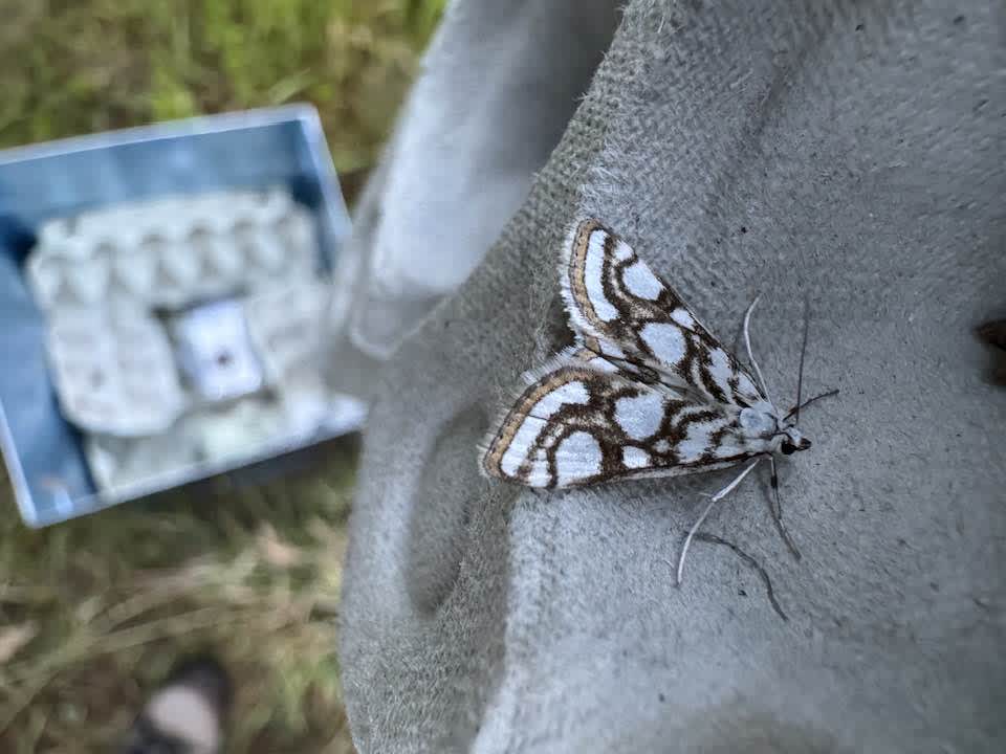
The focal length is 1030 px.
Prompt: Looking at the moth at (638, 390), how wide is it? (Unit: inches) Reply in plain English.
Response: A gripper closing on the moth at (638, 390) needs an opening of about 0.5 inches.

